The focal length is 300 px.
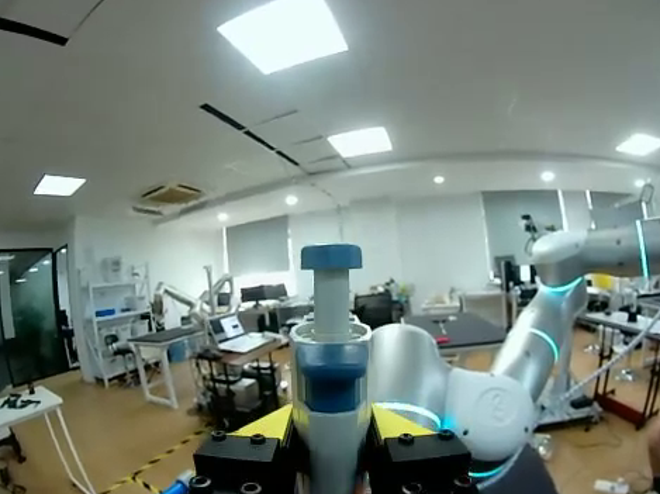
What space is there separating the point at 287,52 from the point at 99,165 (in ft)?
7.52

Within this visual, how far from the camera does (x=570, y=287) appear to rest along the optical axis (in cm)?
41.6

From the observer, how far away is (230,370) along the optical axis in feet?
9.26

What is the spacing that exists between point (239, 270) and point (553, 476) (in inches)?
241.07

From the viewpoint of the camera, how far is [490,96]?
208.6 cm

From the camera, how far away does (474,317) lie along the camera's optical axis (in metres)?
2.35

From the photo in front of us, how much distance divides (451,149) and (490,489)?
366.0 centimetres

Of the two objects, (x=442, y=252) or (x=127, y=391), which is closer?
(x=127, y=391)

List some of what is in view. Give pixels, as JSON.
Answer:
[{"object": "pipette", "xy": [331, 352]}]

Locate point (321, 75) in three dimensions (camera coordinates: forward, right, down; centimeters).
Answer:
(190.6, -5.9, -125.3)

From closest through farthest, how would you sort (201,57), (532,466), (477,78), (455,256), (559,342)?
(559,342) → (532,466) → (201,57) → (477,78) → (455,256)

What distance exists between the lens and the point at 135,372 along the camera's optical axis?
3470 mm

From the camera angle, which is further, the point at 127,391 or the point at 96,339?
the point at 96,339

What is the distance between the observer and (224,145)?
2.80 m

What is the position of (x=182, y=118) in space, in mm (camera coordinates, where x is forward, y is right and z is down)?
(2122, -1208, -1119)

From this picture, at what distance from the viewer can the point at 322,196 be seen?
4.88 m

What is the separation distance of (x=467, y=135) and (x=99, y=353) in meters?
5.43

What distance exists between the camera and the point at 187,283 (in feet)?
17.67
